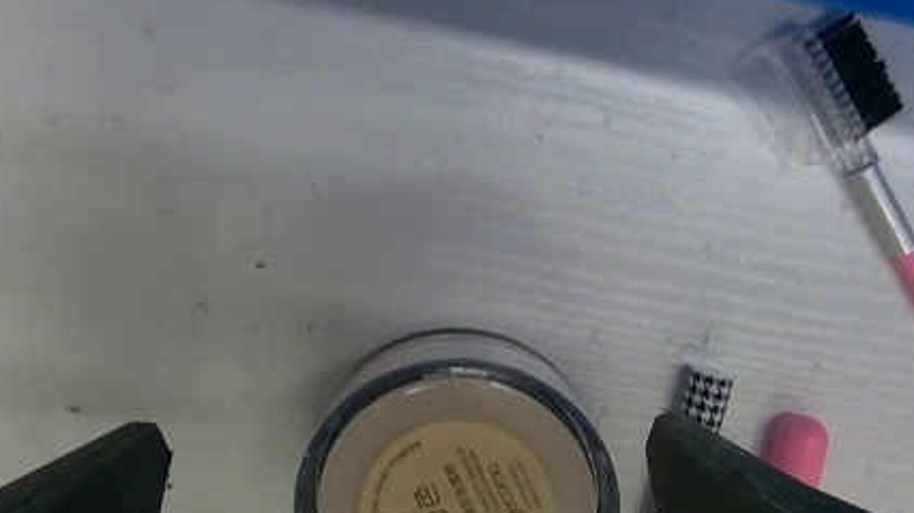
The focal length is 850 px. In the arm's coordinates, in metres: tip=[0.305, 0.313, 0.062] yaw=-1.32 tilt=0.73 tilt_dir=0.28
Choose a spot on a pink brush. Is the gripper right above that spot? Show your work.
Pink brush: at (839, 67)
Going straight down, the gripper lands at: (408, 423)
Error right in the picture: about 0.083 m
Error up in the picture: about 0.065 m
Picture right, in the arm's axes = (cos(yaw), sin(yaw)) = (cos(-1.32), sin(-1.32)) = (0.248, -0.969)
Picture up, in the arm's axes = (-sin(yaw), cos(yaw)) = (0.969, 0.248)
Move = error right * picture right + error up * picture up = 0.083 * (0.248, -0.969) + 0.065 * (0.969, 0.248) = (0.084, -0.064) m
Target = tip + move = (0.305, 0.313) + (0.084, -0.064) = (0.389, 0.249) m
Distance to move = sqrt(0.084^2 + (-0.064)^2) = 0.106 m
Lined up (within 0.02 m)? 0.106 >= 0.02, so no
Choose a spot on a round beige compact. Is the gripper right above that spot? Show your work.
Round beige compact: at (458, 486)
Going straight down, the gripper lands at: (408, 423)
Error right in the picture: about 0.008 m
Error up in the picture: about -0.012 m
Picture right, in the arm's axes = (cos(yaw), sin(yaw)) = (cos(-1.32), sin(-1.32)) = (0.248, -0.969)
Picture up, in the arm's axes = (-sin(yaw), cos(yaw)) = (0.969, 0.248)
Move = error right * picture right + error up * picture up = 0.008 * (0.248, -0.969) + (-0.012) * (0.969, 0.248) = (-0.010, -0.011) m
Target = tip + move = (0.305, 0.313) + (-0.010, -0.011) = (0.295, 0.302) m
Distance to move = sqrt((-0.010)^2 + (-0.011)^2) = 0.015 m
Lined up (within 0.02 m)? 0.015 < 0.02, so yes
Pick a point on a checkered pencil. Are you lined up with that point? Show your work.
Checkered pencil: at (704, 393)
Going straight down, the gripper lands at: (408, 423)
Error right in the picture: about 0.060 m
Error up in the picture: about 0.000 m
Picture right, in the arm's axes = (cos(yaw), sin(yaw)) = (cos(-1.32), sin(-1.32)) = (0.248, -0.969)
Picture up, in the arm's axes = (-sin(yaw), cos(yaw)) = (0.969, 0.248)
Move = error right * picture right + error up * picture up = 0.060 * (0.248, -0.969) + 0.000 * (0.969, 0.248) = (0.015, -0.058) m
Target = tip + move = (0.305, 0.313) + (0.015, -0.058) = (0.320, 0.255) m
Distance to move = sqrt(0.015^2 + (-0.058)^2) = 0.060 m
Lined up (within 0.02 m)? 0.060 >= 0.02, so no
